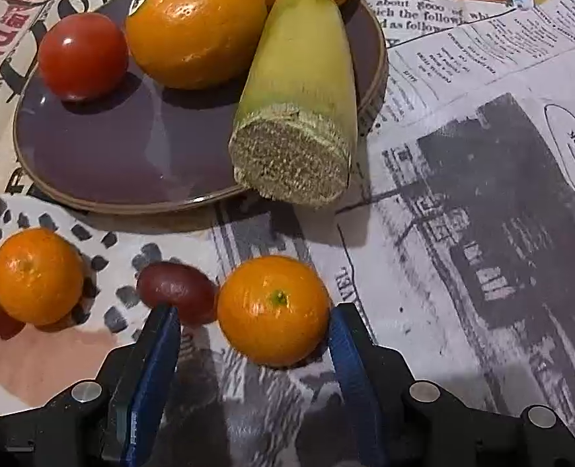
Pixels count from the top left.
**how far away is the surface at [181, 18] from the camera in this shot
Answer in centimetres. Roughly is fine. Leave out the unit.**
15

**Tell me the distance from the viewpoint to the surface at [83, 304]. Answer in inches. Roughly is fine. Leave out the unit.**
6

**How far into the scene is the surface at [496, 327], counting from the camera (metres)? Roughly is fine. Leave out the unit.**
0.12

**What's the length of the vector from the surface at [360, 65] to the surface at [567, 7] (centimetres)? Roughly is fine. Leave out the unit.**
16

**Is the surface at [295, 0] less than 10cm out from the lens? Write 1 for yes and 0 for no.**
0

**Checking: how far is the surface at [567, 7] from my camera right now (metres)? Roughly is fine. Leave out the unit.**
0.18

